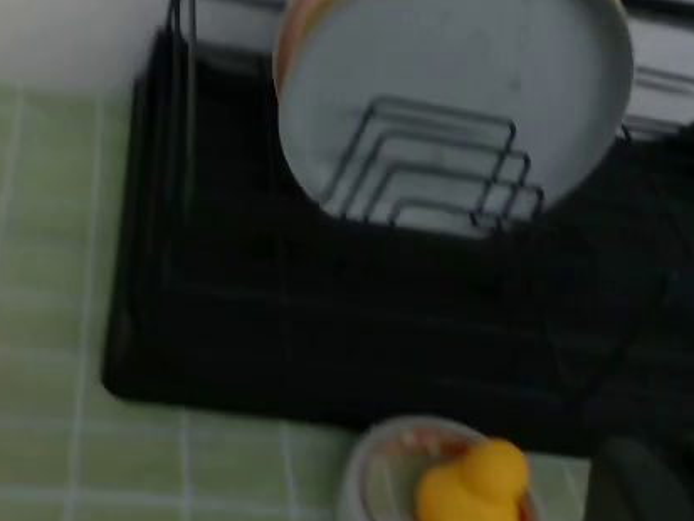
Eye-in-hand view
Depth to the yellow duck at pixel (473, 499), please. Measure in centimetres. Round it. Close to 48 cm.
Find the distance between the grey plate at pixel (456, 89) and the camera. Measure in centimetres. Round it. About 57 cm from the camera.
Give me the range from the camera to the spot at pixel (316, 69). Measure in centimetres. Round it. 54 cm, roughly.
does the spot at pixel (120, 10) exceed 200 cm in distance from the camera Nope.
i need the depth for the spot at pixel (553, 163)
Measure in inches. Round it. Estimated at 24 in.
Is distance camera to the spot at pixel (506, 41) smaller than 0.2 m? Nope.
